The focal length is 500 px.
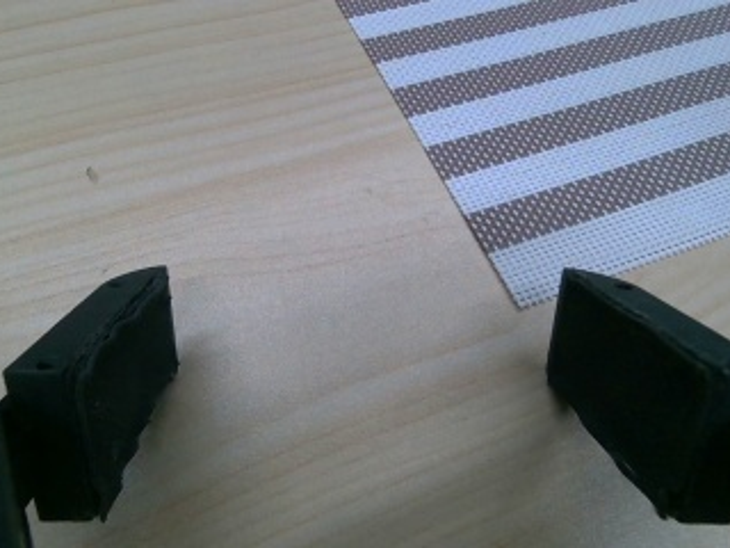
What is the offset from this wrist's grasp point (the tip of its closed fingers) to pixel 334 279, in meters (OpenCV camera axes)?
(-0.007, -0.006, -0.002)

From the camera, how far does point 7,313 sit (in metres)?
0.102

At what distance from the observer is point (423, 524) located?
9.1 centimetres

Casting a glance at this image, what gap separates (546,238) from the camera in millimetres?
121

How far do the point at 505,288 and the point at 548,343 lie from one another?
0.049ft

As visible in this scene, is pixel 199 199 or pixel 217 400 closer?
pixel 217 400

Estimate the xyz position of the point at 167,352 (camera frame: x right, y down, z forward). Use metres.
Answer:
(-0.037, 0.015, 0.089)

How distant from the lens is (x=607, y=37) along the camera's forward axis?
0.159 m

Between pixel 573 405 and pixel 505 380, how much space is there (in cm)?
1.5

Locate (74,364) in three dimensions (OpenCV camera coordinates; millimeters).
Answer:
(-37, 11, 60)

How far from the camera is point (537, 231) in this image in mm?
122

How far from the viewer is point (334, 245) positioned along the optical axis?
117 millimetres

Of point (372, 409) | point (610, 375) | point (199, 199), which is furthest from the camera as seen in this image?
point (199, 199)

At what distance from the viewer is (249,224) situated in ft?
0.385

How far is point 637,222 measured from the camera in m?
0.126

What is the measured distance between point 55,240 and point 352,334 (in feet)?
0.242

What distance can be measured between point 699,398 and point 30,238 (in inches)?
5.16

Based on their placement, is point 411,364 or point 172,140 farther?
point 172,140

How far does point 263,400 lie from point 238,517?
0.071ft

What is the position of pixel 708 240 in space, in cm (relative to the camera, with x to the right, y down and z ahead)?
(8.2, -0.8, 12.5)

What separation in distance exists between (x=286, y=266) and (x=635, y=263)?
0.265 feet

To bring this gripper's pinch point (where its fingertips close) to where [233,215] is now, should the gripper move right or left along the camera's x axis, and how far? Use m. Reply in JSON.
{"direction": "left", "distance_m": 0.031}

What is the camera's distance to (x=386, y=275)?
0.114 m

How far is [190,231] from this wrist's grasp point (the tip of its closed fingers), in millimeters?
45

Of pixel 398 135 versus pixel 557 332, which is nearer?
pixel 557 332

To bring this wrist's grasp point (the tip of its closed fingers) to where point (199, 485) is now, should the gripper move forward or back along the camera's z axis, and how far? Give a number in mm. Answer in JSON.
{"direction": "back", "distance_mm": 24}

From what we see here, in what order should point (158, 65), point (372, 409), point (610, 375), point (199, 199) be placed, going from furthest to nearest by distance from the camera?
1. point (158, 65)
2. point (199, 199)
3. point (372, 409)
4. point (610, 375)
